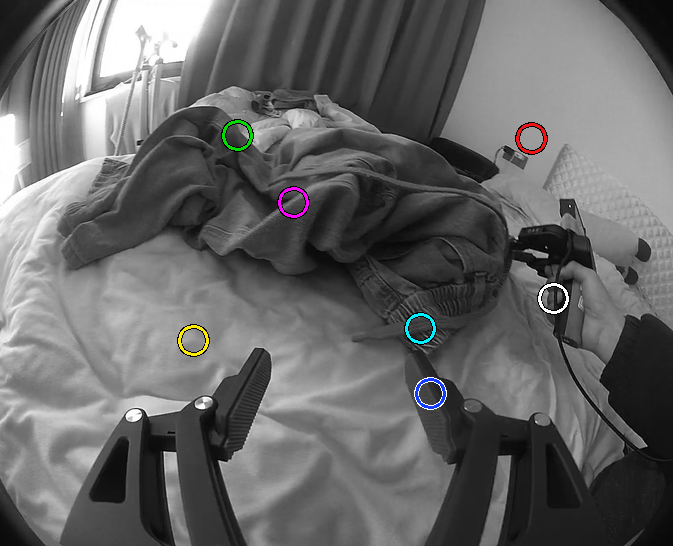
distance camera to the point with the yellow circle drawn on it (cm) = 16.2
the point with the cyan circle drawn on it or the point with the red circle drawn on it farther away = point with the red circle drawn on it
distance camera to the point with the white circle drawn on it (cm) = 24.8
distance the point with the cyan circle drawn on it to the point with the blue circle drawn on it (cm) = 12.1
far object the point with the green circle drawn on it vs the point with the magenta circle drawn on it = point with the green circle drawn on it
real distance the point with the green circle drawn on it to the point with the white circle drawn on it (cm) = 46.7
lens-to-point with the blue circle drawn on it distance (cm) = 8.5
